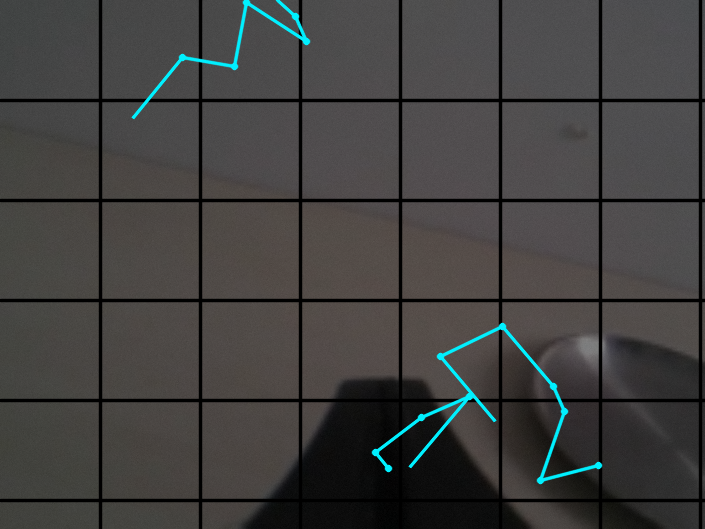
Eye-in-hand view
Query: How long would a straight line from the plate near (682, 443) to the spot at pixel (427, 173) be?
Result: 0.333 meters
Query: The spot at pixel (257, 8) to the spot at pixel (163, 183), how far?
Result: 0.182 meters
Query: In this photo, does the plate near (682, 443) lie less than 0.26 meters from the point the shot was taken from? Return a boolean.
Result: false
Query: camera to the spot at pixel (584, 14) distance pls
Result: 0.629 meters
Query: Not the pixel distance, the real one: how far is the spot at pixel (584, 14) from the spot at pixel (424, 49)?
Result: 0.138 meters
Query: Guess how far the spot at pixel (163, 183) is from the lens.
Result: 0.708 meters
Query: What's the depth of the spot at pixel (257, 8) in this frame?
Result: 0.654 meters
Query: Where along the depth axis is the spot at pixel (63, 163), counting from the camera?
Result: 0.700 meters
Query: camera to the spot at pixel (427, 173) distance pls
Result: 0.718 meters
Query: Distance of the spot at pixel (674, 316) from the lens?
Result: 0.684 meters
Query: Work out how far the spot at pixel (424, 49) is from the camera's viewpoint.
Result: 0.657 meters
